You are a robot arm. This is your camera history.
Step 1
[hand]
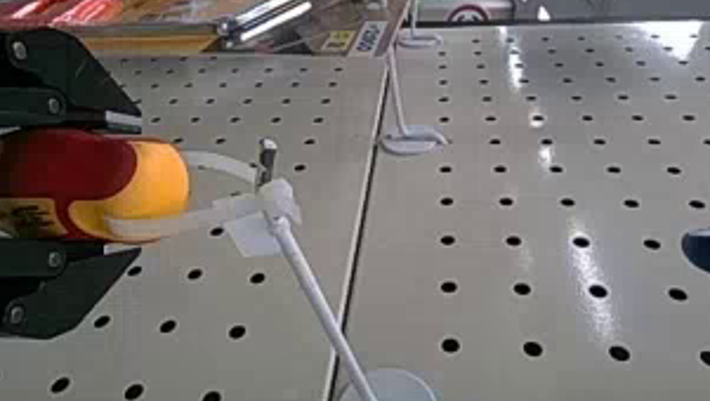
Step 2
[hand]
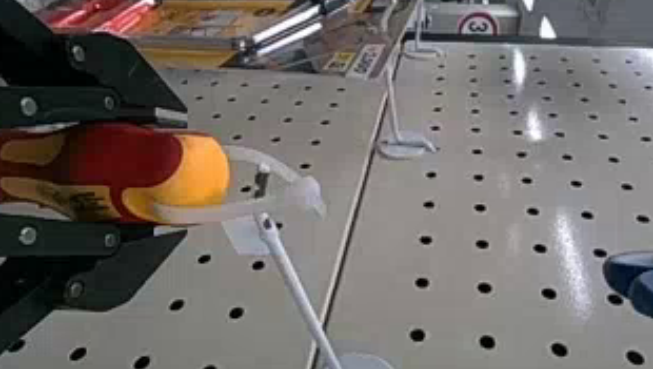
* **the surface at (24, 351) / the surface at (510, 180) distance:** 25.6 centimeters.
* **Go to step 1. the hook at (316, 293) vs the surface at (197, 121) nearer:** The hook at (316, 293).
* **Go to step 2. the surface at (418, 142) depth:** 30.6 centimeters.
